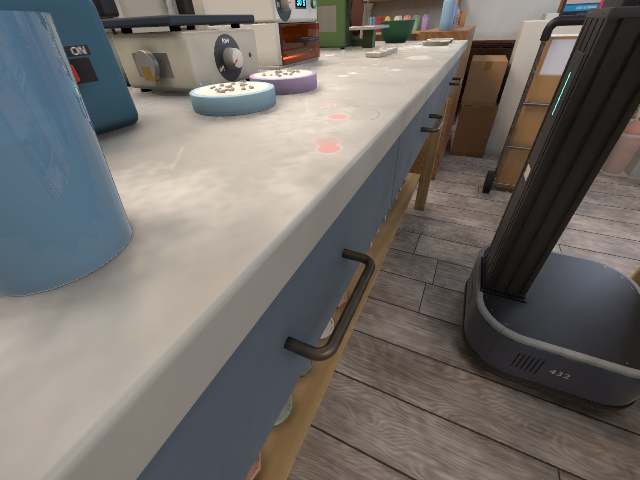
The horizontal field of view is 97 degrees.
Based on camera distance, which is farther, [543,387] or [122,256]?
[543,387]

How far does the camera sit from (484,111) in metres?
2.225

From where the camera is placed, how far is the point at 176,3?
2.184 feet

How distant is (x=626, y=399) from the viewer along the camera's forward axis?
771mm

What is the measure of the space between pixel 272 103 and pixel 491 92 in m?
2.419

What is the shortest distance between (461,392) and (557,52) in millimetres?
1773

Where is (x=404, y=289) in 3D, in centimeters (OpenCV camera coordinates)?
(38.0, 22.3, 128.2)

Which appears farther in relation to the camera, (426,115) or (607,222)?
(607,222)

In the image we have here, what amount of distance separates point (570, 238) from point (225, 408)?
6.406 ft

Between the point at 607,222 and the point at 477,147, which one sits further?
the point at 477,147

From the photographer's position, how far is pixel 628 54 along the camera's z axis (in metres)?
0.524

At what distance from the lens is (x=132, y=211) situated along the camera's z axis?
17.6 centimetres

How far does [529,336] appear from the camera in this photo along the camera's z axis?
795mm

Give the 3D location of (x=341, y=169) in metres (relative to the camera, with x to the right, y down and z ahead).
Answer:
(0.016, -0.053, 0.215)

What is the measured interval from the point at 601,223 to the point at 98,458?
2275 millimetres

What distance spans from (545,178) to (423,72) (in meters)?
0.402

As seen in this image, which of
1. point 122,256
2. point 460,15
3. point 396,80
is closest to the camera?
point 122,256

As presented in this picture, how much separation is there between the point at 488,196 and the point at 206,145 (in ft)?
6.767

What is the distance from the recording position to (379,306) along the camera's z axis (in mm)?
1211

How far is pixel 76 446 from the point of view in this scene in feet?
0.254

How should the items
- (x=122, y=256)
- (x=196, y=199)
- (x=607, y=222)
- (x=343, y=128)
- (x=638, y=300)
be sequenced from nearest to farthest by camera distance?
(x=122, y=256), (x=196, y=199), (x=343, y=128), (x=638, y=300), (x=607, y=222)

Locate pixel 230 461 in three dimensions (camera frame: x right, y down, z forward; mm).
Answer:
(-59, 145, 187)

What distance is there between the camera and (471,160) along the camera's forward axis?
7.842 ft
